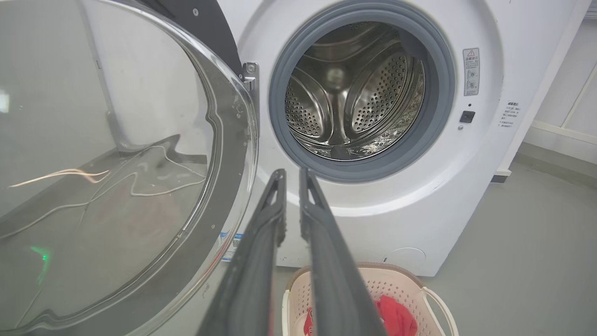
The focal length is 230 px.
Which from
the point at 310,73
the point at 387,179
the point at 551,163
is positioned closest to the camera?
the point at 387,179

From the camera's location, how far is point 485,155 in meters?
0.447

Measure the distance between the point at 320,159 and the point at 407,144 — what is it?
190mm

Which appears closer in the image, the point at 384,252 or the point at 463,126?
the point at 463,126

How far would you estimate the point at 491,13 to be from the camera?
334 millimetres

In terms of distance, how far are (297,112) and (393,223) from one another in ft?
1.597

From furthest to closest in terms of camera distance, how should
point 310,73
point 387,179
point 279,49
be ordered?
point 310,73 > point 387,179 > point 279,49

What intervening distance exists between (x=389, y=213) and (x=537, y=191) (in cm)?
117.3

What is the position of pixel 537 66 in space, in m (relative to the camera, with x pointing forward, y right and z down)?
(0.362, 0.410, -0.164)

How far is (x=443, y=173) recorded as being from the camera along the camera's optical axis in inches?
19.19

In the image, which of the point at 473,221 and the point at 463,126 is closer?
the point at 463,126

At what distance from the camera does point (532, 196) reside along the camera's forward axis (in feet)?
3.488

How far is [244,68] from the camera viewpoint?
1.344 feet

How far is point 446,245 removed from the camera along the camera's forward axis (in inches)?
22.82

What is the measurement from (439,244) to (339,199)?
0.295 metres

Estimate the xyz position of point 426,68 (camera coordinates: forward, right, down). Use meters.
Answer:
(0.409, 0.236, -0.171)

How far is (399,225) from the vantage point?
54.9 cm

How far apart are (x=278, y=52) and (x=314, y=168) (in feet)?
0.786

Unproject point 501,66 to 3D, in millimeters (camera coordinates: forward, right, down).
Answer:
(371, 347, -165)

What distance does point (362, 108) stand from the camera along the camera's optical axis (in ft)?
2.576

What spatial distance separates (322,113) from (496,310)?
0.778 m

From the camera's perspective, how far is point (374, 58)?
701 millimetres

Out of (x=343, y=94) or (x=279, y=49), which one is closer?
(x=279, y=49)
